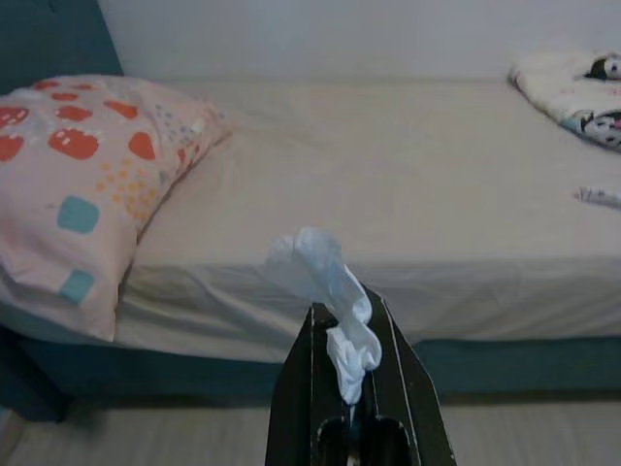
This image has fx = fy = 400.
Measure the spot at pixel <140, 287> to the spot at pixel <88, 422>, straight line. Give it in centimeters. Answer: 51.9 centimetres
How long would a straight line from the crumpled white tissue at <330, 302> to the spot at pixel <48, 265> be? Give it in centimeters. Answer: 53.5 centimetres
I'd like the distance from the camera to the crumpled white tissue at <330, 302>. Give it in centimeters. Answer: 8.3 centimetres
Compute the depth of the spot at pixel <140, 287> in camera coordinates. Give it in centimeters. Answer: 60.0 centimetres
nearer the camera? the spot at pixel <88, 422> or the spot at pixel <48, 265> Answer: The spot at pixel <48, 265>
which of the spot at pixel <346, 169> and the spot at pixel <519, 274> does the camera see from farther away Answer: The spot at pixel <346, 169>
What's the z-distance of the spot at pixel <577, 137> from the camera? Give it in centimeters. Answer: 90.7 centimetres
